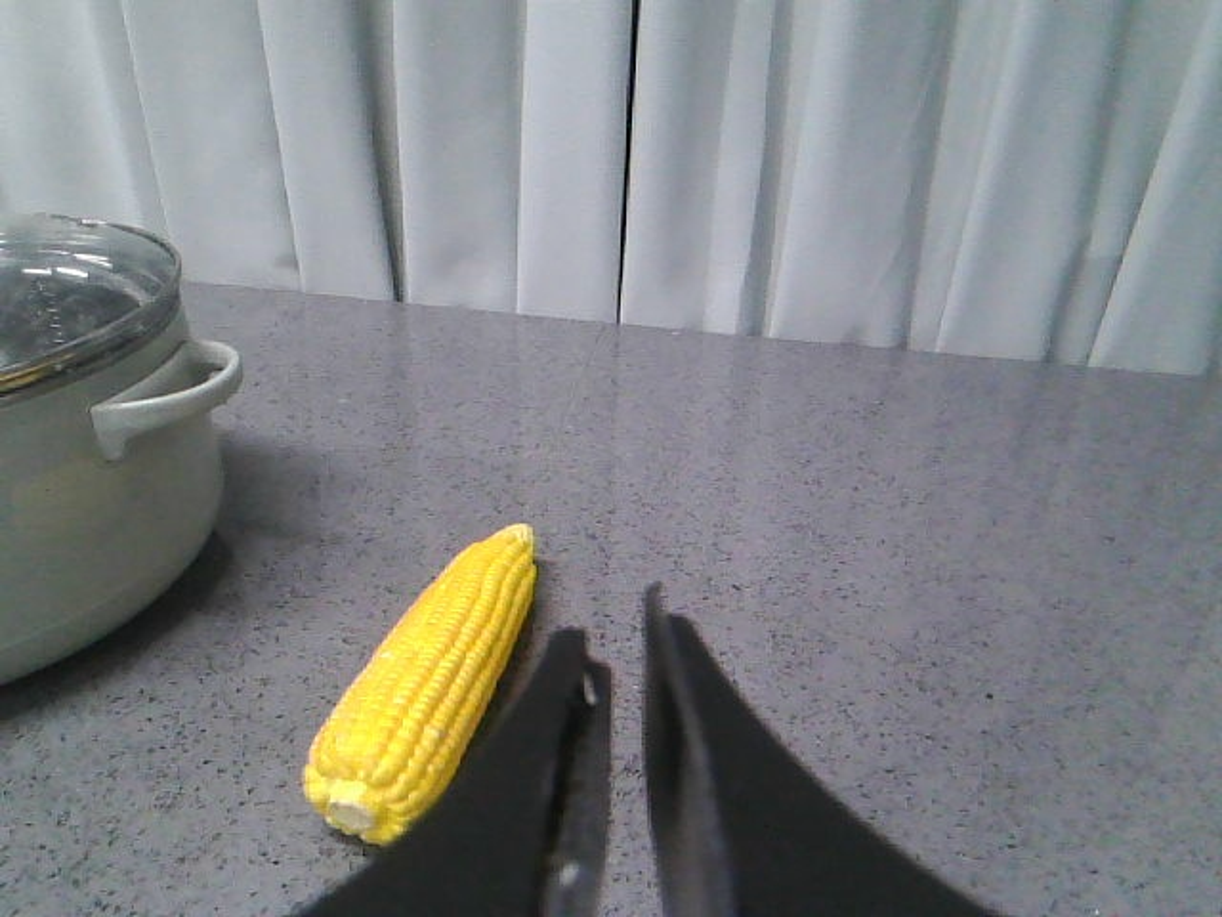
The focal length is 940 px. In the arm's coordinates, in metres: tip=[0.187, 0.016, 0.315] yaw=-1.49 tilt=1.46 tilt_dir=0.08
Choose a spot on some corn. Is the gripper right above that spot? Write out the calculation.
Corn: pixel (388, 749)
Going straight down, the gripper lands at: (629, 694)
Gap right in the picture: about -0.078 m
Gap up in the picture: about 0.153 m, after correcting for the viewing angle (in raw pixels, the point is below the landing spot)
Picture right, in the arm's axes = (cos(yaw), sin(yaw)) = (cos(-1.49), sin(-1.49)) = (0.081, -0.997)
Picture up, in the arm's axes = (-sin(yaw), cos(yaw)) = (0.997, 0.081)
Move = gap right * picture right + gap up * picture up = -0.078 * (0.081, -0.997) + 0.153 * (0.997, 0.081) = (0.146, 0.090) m
Goal = tip + move = (0.187, 0.016) + (0.146, 0.090) = (0.333, 0.106) m
Length of the move = sqrt(0.146^2 + 0.090^2) = 0.172 m
Lined up (within 0.02 m)? 0.172 >= 0.02, so no
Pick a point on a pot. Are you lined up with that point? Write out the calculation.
Pot: pixel (111, 390)
Going straight down, the gripper lands at: (629, 694)
Gap right in the picture: about -0.199 m
Gap up in the picture: about 0.252 m
Picture right, in the arm's axes = (cos(yaw), sin(yaw)) = (cos(-1.49), sin(-1.49)) = (0.081, -0.997)
Picture up, in the arm's axes = (-sin(yaw), cos(yaw)) = (0.997, 0.081)
Move = gap right * picture right + gap up * picture up = -0.199 * (0.081, -0.997) + 0.252 * (0.997, 0.081) = (0.235, 0.219) m
Goal = tip + move = (0.187, 0.016) + (0.235, 0.219) = (0.422, 0.235) m
Length of the move = sqrt(0.235^2 + 0.219^2) = 0.321 m
Lined up (within 0.02 m)? 0.321 >= 0.02, so no
